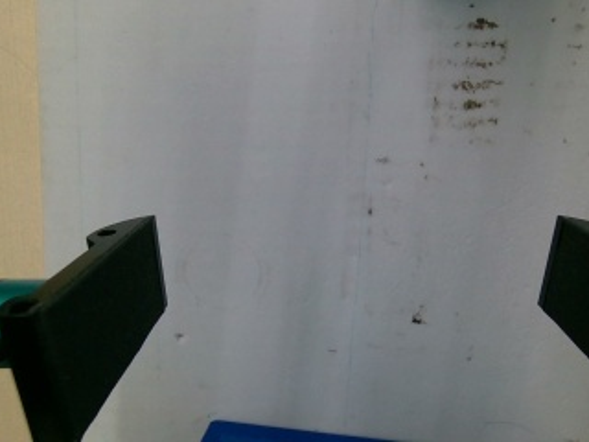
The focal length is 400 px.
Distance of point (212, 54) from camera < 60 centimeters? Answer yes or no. yes
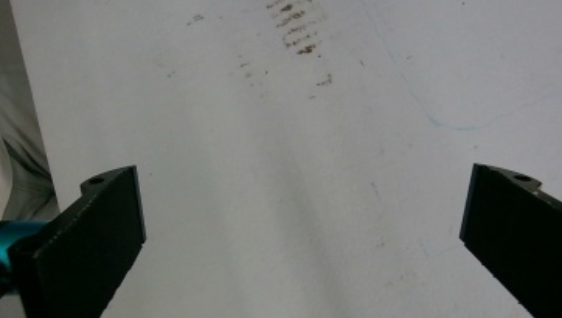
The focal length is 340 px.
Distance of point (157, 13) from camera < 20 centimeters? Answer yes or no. no
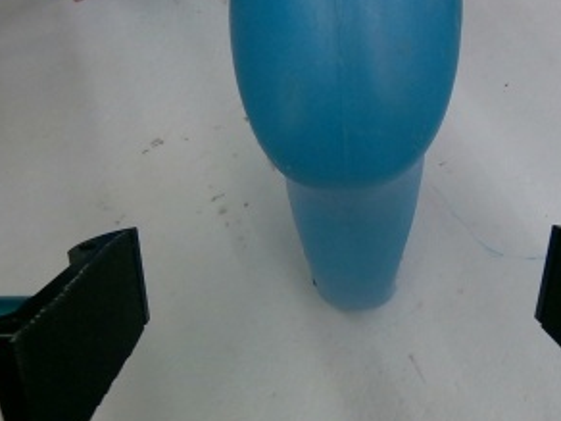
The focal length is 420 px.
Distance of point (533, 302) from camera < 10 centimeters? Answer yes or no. no
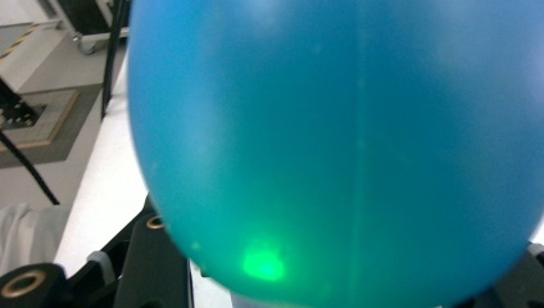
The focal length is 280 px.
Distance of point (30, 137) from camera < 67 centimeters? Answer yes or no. no
